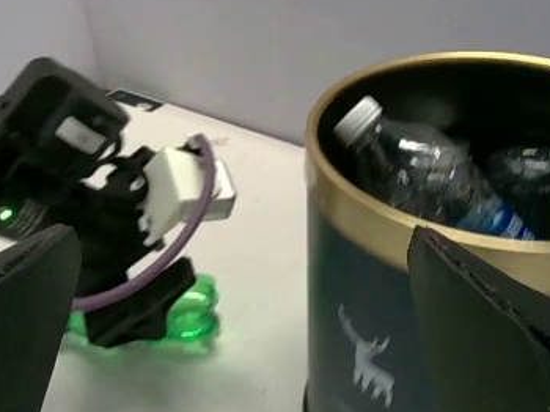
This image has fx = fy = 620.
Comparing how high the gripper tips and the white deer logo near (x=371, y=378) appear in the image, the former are higher.
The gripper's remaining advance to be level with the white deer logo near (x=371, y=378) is 5 cm.
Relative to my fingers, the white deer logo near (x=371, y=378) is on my right.
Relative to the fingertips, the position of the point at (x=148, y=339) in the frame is lower.
